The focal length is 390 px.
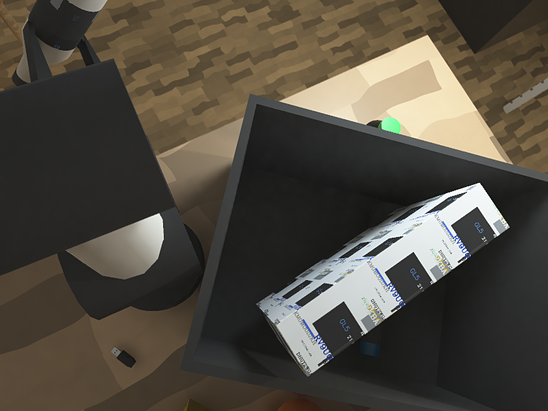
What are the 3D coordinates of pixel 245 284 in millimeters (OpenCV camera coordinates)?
(-45, 124, 606)

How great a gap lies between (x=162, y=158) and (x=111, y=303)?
1.025ft

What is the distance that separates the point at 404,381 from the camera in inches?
22.58

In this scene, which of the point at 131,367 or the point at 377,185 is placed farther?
the point at 377,185

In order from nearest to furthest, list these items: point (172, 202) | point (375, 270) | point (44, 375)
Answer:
point (172, 202) → point (375, 270) → point (44, 375)

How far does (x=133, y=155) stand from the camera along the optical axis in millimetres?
217

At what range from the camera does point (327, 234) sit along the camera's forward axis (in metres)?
0.64

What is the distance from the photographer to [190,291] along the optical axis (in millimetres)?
562

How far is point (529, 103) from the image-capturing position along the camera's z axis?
182.1 centimetres

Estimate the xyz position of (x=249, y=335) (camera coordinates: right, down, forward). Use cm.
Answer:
(-3.7, 19.8, 58.9)

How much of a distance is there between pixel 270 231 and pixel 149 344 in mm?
248

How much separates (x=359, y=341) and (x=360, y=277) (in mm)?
281

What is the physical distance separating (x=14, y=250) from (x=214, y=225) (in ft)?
1.34

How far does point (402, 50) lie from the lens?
754 millimetres

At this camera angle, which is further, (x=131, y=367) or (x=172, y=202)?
(x=131, y=367)

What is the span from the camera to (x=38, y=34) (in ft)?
1.57

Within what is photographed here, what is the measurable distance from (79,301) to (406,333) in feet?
1.62

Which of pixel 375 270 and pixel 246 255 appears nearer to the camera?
pixel 375 270

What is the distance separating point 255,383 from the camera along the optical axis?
37.3 cm

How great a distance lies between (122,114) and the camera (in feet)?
0.70

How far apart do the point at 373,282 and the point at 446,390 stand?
0.33 m

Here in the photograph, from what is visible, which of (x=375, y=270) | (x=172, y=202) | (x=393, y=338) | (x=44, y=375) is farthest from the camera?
(x=393, y=338)

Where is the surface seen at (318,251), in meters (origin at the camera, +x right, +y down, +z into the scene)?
(0.074, 0.075, 0.635)
